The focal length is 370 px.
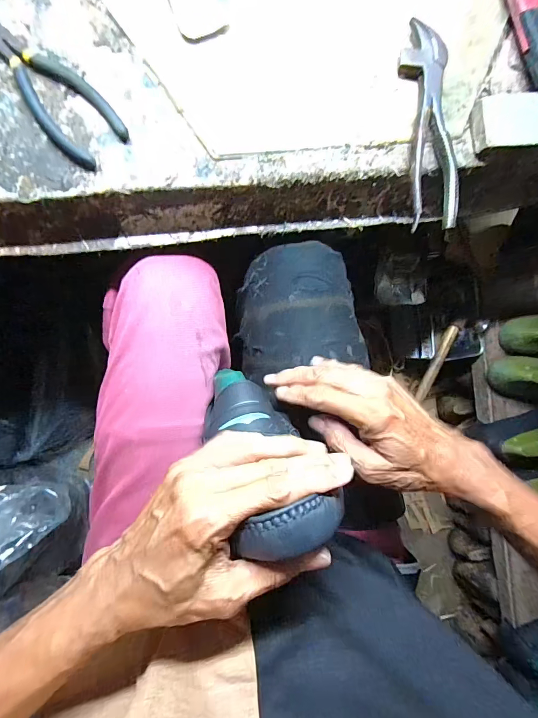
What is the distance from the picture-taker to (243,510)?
0.22 m

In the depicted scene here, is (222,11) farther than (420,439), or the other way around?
(222,11)

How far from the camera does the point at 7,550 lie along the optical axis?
51.2 centimetres

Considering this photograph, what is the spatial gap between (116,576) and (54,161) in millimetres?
336

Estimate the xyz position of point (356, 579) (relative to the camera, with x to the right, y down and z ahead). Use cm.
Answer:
(7.7, 19.4, 32.3)

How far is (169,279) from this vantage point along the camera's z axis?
390 millimetres

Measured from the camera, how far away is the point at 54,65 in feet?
1.02

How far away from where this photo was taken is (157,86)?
333mm

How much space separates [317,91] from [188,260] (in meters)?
0.20

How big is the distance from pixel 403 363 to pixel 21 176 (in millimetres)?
803

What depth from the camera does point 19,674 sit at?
226 mm

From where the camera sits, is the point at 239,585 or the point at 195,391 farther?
the point at 195,391

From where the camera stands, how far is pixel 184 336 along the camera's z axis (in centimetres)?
39.1

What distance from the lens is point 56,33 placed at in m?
0.32

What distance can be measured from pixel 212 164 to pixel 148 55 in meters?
0.11

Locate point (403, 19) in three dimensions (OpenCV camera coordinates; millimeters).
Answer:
(131, -331, 358)

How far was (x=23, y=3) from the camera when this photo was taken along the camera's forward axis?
0.32 m

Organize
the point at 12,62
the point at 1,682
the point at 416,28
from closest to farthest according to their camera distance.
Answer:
the point at 1,682 < the point at 12,62 < the point at 416,28

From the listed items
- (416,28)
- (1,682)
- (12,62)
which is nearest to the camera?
(1,682)

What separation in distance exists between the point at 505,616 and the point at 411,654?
0.76 m

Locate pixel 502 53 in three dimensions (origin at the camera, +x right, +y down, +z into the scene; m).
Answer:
(0.234, -0.307, 0.369)

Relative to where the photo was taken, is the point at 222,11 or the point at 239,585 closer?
the point at 239,585

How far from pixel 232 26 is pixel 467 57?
0.23 m
